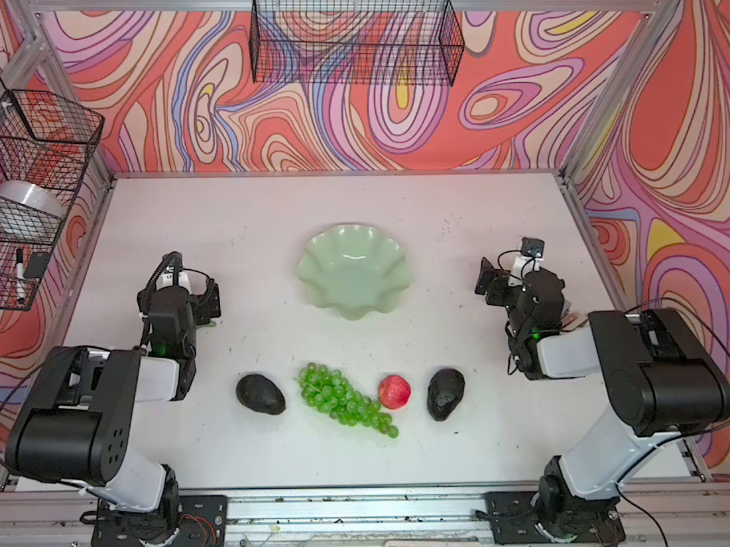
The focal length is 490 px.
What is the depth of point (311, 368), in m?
0.874
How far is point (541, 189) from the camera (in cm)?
123.9
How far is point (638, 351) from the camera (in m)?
0.515
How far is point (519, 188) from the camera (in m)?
1.250
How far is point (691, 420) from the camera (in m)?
0.486
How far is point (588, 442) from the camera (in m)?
0.614
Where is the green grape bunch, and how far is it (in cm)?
(325, 388), 82.8 cm
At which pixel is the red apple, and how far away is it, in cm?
(394, 390), 83.4 cm
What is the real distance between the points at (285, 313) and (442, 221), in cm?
43.4
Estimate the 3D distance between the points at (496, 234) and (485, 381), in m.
0.367
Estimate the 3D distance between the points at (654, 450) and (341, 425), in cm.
45.7
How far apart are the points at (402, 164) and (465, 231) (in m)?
0.255
